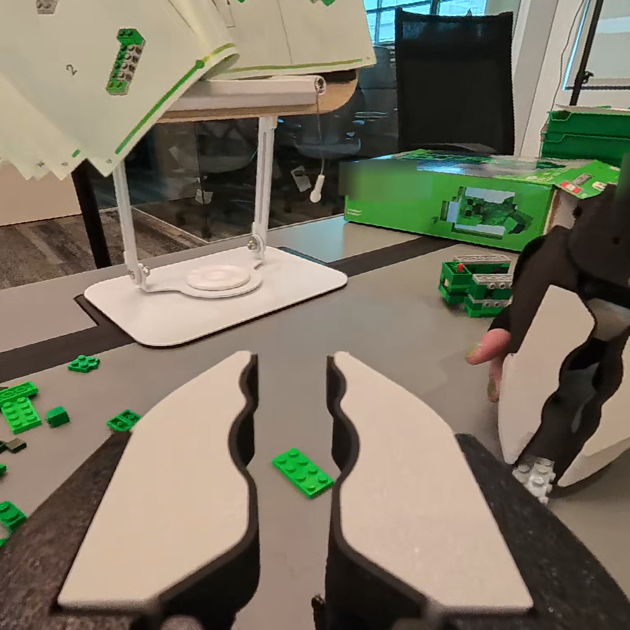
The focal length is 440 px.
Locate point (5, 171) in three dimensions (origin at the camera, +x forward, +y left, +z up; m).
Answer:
(3.162, 2.148, 0.956)

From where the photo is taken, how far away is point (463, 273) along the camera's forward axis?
0.399 meters

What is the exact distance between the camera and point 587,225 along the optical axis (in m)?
0.241

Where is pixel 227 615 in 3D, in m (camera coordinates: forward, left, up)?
(0.066, 0.015, -0.050)

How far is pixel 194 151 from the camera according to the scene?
3307 millimetres

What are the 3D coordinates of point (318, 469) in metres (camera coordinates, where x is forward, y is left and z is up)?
(0.222, -0.002, -0.082)

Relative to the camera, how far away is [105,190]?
373.1cm

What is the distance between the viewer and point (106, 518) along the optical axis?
0.225 ft

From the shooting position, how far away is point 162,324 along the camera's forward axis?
0.367 m

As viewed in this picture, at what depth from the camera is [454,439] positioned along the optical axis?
0.092 meters

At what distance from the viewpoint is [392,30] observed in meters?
5.286

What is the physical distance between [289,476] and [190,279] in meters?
0.270

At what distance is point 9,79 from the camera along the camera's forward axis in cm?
26.6
